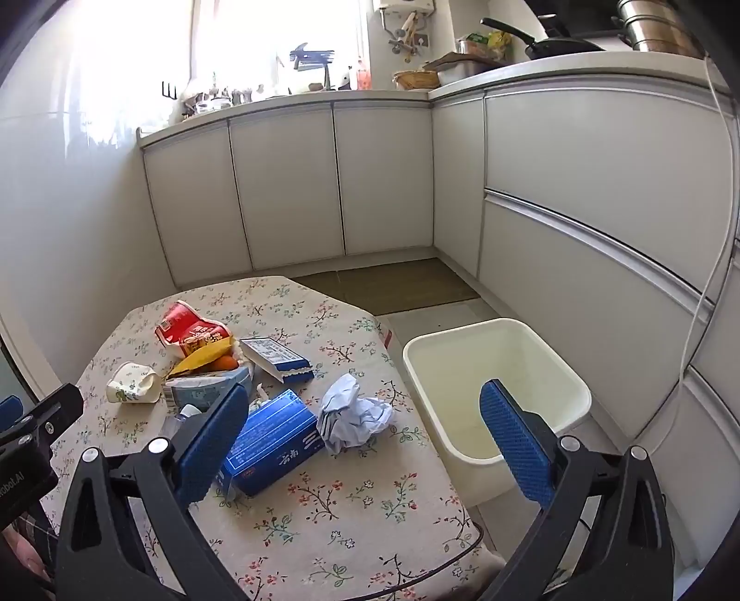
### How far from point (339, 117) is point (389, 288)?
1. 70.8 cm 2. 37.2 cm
1.

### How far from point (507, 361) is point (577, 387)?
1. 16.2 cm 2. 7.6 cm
1.

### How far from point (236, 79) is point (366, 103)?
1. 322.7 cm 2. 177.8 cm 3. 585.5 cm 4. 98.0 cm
4.

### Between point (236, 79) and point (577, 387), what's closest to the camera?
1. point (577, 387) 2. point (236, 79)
1.

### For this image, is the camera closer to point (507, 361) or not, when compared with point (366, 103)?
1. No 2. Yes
2.

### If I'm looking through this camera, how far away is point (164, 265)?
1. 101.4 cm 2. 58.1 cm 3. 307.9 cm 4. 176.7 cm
1.

